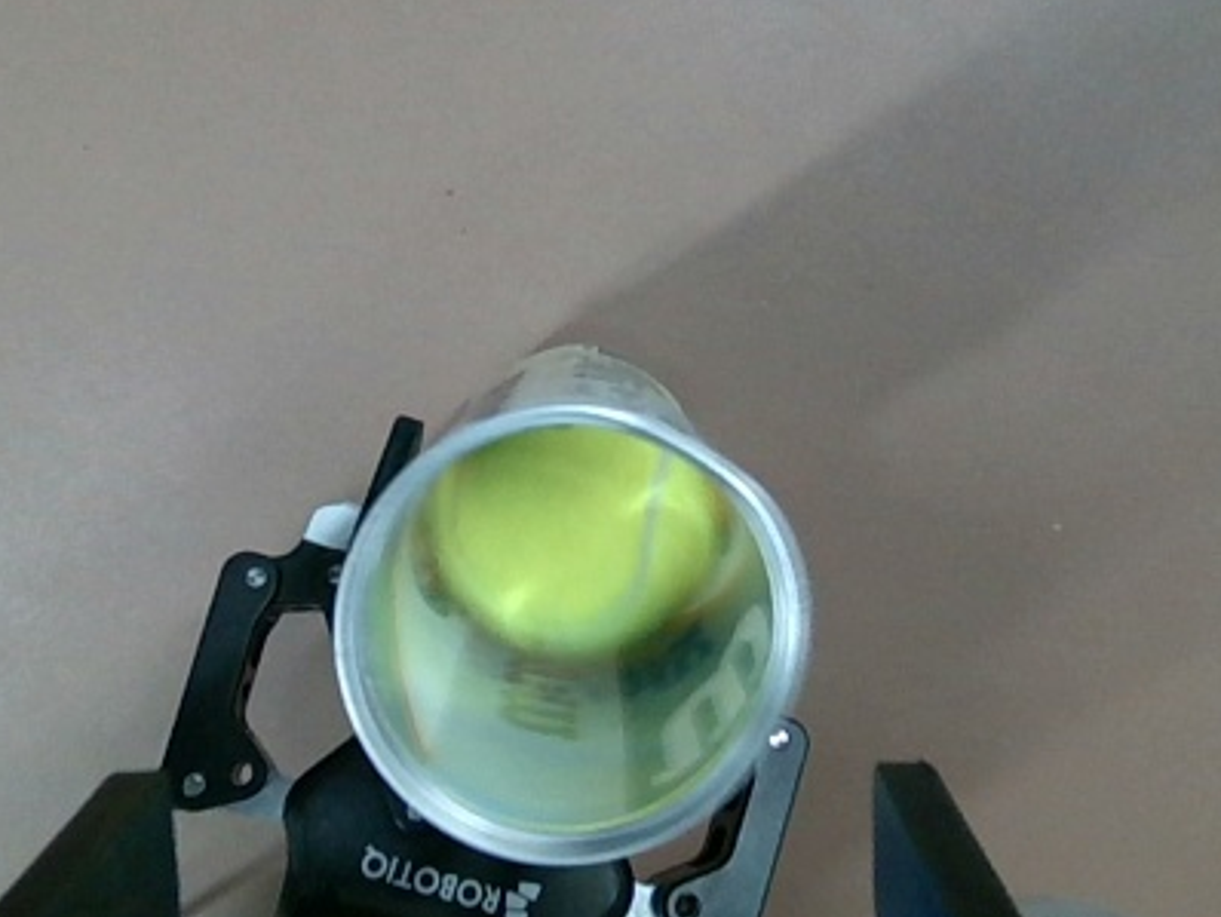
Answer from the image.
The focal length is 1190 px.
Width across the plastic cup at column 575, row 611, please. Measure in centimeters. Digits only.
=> 7.4
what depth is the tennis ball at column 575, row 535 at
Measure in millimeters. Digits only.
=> 218
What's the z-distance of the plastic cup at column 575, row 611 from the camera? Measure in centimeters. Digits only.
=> 22.0
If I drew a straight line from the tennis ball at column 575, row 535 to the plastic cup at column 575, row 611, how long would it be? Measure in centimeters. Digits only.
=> 1.5
